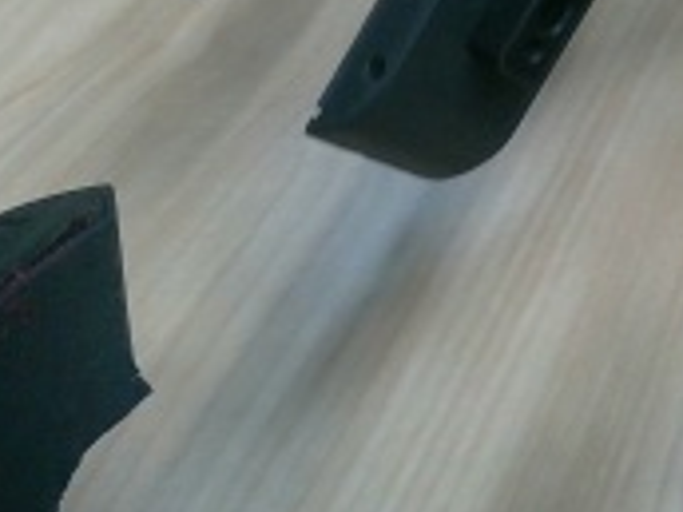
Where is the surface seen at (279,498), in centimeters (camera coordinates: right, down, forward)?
(-1.3, 5.3, 19.6)

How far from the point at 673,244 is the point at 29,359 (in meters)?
0.173

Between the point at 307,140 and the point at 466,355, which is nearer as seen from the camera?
the point at 466,355

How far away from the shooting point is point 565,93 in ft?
0.776

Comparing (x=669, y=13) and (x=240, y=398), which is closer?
(x=240, y=398)

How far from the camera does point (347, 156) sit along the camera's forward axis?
23.8 centimetres

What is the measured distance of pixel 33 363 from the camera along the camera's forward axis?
0.076 metres

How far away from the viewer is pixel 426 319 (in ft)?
0.691

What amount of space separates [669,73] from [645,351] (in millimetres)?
86

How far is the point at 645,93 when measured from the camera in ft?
0.761

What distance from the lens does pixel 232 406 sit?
20.9cm

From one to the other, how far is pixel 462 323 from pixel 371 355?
0.023 metres

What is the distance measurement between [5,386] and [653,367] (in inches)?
6.23

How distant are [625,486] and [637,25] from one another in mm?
135

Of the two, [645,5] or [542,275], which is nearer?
[542,275]

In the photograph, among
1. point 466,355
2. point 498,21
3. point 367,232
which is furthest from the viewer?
point 367,232

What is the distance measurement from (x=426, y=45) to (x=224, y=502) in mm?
136

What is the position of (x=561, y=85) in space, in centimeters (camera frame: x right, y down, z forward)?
(6.3, -4.9, 23.8)

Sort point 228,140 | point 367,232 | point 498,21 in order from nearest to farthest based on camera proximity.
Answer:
1. point 498,21
2. point 367,232
3. point 228,140

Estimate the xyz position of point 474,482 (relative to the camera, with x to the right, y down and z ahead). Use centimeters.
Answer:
(3.0, 4.9, 19.0)

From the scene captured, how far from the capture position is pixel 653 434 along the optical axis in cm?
18.8

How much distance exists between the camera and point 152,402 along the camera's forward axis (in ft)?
0.697

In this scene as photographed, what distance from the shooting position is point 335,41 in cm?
25.9
